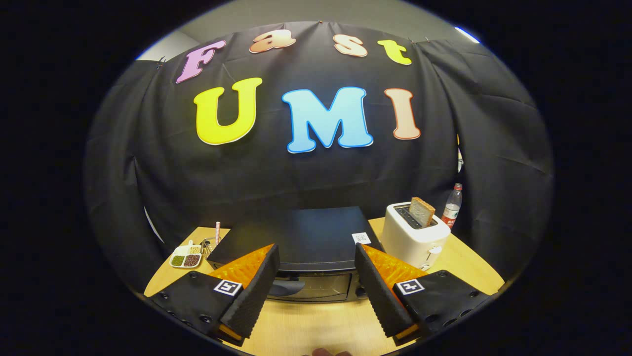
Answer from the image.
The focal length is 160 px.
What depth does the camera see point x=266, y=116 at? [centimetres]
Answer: 54.5 cm.
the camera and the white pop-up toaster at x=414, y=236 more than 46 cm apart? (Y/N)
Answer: N.
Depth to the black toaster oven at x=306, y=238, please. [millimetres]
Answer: 285 mm.
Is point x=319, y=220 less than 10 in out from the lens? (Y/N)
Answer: N.
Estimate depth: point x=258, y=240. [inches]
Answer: 11.1 in.
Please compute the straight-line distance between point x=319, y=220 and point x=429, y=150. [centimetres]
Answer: 70.9 cm.
